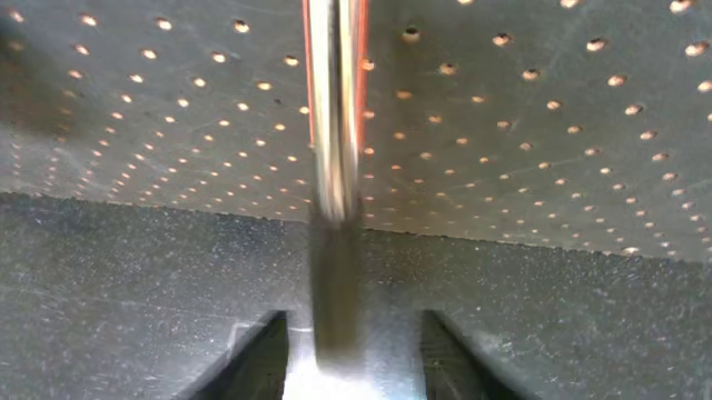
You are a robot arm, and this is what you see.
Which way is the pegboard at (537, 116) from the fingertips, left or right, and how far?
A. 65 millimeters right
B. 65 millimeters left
A. 65 millimeters right
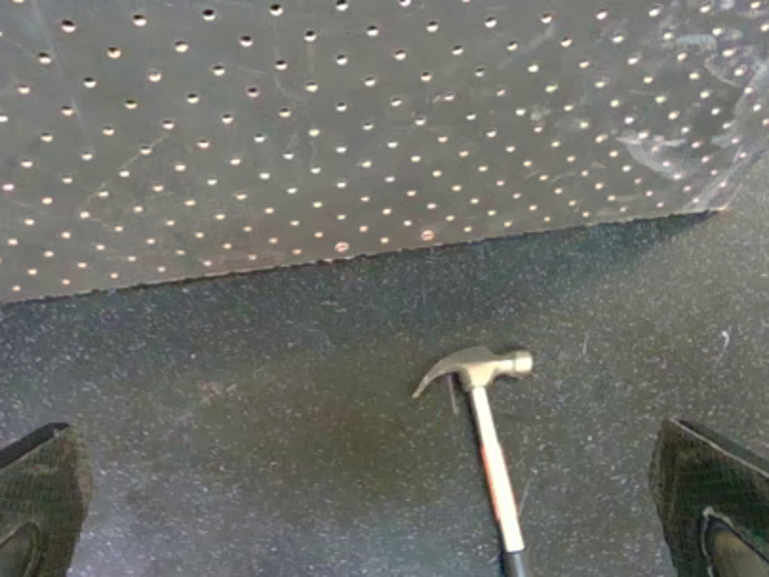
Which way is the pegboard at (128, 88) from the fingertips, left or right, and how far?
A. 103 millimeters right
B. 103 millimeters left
B. 103 millimeters left
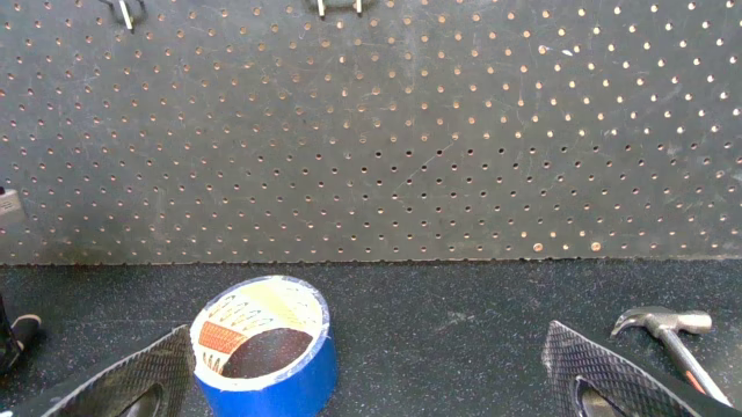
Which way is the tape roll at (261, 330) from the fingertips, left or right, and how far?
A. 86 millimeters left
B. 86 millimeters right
A. 86 millimeters left
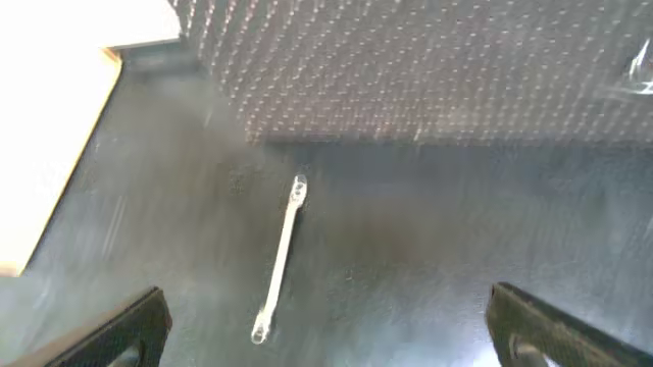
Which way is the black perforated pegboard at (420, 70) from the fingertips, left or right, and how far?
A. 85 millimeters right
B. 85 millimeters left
A. 85 millimeters right
